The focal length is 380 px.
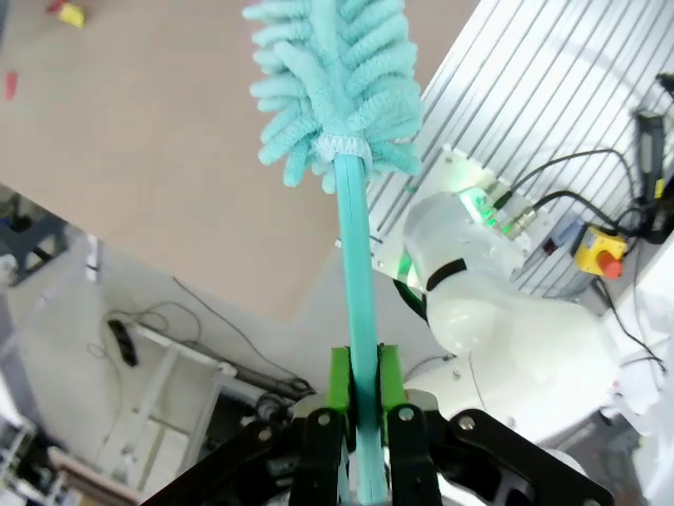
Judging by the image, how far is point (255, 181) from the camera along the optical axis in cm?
45.5

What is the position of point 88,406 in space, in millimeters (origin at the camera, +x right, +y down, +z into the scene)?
(-2036, 1191, 2463)

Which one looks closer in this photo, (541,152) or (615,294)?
(541,152)

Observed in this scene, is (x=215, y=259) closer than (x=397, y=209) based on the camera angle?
Yes

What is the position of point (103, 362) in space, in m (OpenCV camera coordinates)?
(-1.542, 0.670, 2.099)

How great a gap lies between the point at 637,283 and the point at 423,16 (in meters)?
0.573

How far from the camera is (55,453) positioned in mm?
1112

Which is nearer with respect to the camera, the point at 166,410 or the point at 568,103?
the point at 568,103

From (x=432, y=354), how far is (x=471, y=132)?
4.468 feet

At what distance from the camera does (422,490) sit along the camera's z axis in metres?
0.072

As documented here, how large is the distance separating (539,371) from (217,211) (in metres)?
0.413

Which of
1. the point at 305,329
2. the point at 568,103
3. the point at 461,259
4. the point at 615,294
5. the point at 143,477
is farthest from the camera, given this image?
the point at 143,477

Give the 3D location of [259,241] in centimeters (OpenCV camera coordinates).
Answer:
(-10.7, -2.3, 50.2)

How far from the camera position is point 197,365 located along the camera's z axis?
1.965m

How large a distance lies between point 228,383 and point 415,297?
148.6 centimetres

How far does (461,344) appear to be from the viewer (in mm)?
401

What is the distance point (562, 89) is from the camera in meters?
0.480

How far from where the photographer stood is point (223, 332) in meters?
1.812

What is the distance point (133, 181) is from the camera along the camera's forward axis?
46.0cm

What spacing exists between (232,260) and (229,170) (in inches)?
5.31

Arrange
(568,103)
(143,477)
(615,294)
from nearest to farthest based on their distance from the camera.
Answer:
(568,103) < (615,294) < (143,477)

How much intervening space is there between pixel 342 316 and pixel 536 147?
1254 millimetres

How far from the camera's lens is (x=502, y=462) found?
82 millimetres
